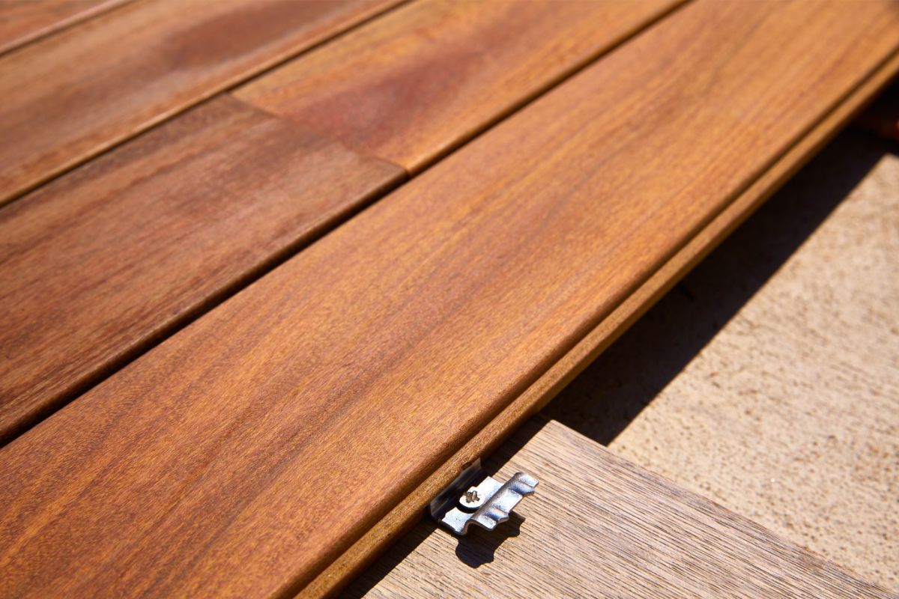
wondering how long the silver metal clip is
In cm, please. Answer in a sentence.
I'd say 3.5 cm.
In this picture, how far from the camera is the silver metal clip (cm)? Tell me briefly.
40.7 cm, roughly.
